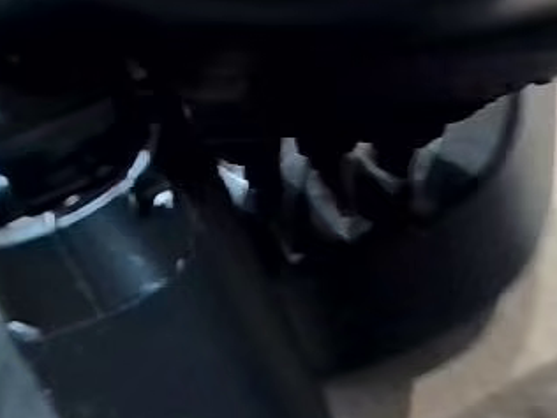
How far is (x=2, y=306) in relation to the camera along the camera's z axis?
0.205ft

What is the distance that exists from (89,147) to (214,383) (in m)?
0.03

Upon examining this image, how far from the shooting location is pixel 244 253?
0.07 metres

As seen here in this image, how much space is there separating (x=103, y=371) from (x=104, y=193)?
2.2 cm

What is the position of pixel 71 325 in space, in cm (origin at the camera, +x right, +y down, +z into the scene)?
(-2.5, 1.4, 6.2)

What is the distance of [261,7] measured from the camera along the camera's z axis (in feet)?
0.17

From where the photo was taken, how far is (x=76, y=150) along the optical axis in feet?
0.21

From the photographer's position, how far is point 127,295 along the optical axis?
0.06m

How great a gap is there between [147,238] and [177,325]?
11 mm

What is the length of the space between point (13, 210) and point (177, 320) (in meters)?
0.02

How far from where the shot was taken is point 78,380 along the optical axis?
0.06 meters

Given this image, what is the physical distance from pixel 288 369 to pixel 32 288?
0.03m

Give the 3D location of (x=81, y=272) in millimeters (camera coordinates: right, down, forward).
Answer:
(-22, 7, 60)

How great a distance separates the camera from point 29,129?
0.06m

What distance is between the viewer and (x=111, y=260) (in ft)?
0.20

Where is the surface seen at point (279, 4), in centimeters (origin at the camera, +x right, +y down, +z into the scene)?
(0.0, -1.9, 5.3)

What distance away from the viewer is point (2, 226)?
0.06m
